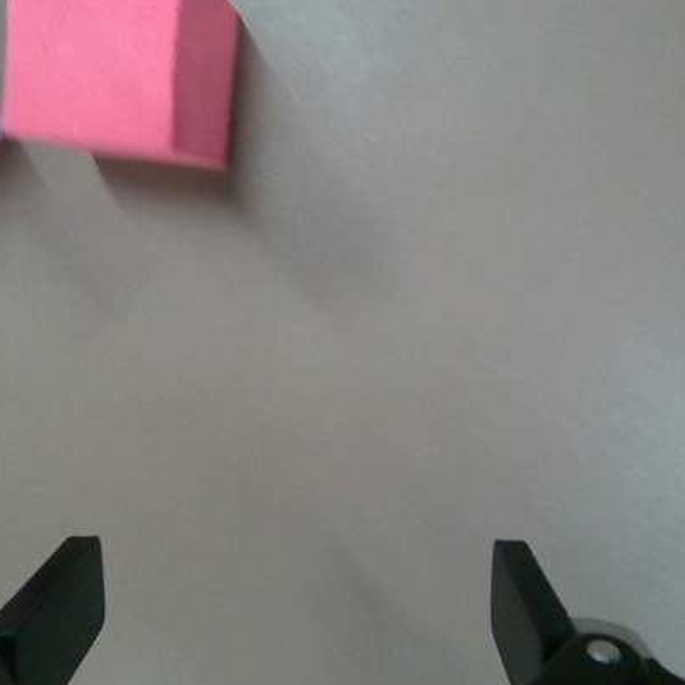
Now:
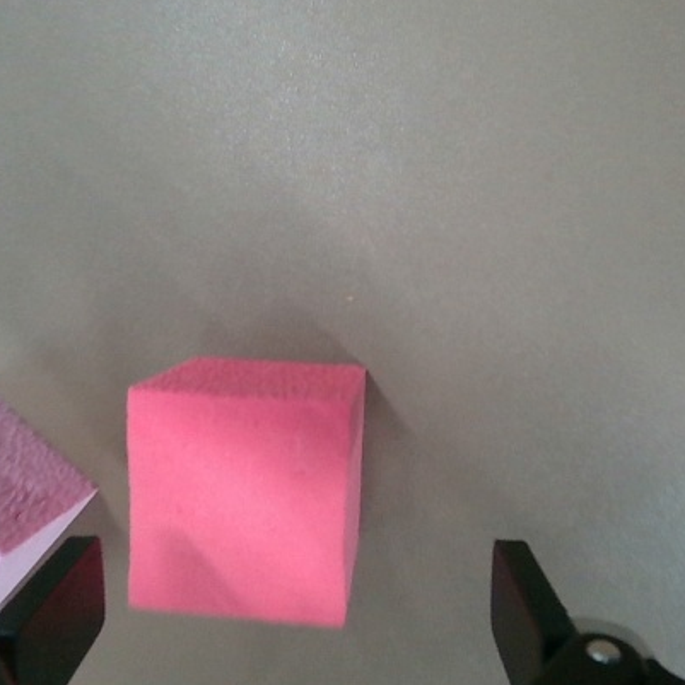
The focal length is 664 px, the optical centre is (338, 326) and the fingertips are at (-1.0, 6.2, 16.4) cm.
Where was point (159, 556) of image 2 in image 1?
[29, 85]
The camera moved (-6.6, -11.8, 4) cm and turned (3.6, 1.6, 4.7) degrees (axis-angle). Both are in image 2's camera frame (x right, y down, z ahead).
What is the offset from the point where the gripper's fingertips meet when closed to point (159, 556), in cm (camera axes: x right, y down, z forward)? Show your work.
Match in image 1: (29, 85)
Lens distortion: small
With the camera's turn undone = (29, 85) rotated by (-3.6, -1.6, -4.7) degrees = (-5, 155)
Disparity in y = 155 - 556 = -401 px
Pixels from centre = 155 - 326 = -171 px
Depth = (focal length · move down - pixels from centre · move ahead) / disparity = (664 · (-11.8) - (-171) · 4) / (-401) = (-7835.2 - (-684)) / (-401) = -7151.2 / (-401) = 17.8 cm
Right of the camera = (x - centre x) · depth / focal length = (159 - 338) · 17.8 / 664 = -4.8 cm
Down from the camera = (y - centre y) · depth / focal length = (556 - 326) · 17.8 / 664 = 6.2 cm
Offset = (right, down, depth) - fingertips = (-4.8, 6.2, 17.8) - (-1.0, 6.2, 16.4) = (-3.8, 0.0, 1.4) cm
Would closing now pinch that exact spot? maybe
